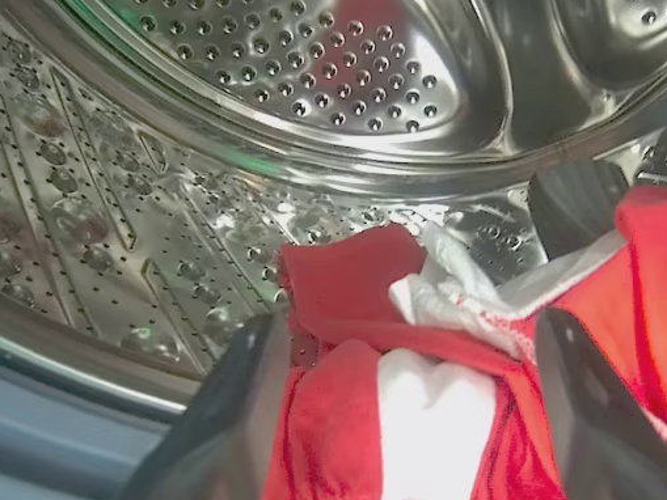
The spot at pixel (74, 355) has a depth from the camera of 0.20m.
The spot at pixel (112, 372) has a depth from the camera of 0.20m.
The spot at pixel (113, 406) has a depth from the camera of 0.20m.
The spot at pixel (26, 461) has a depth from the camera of 0.17m.
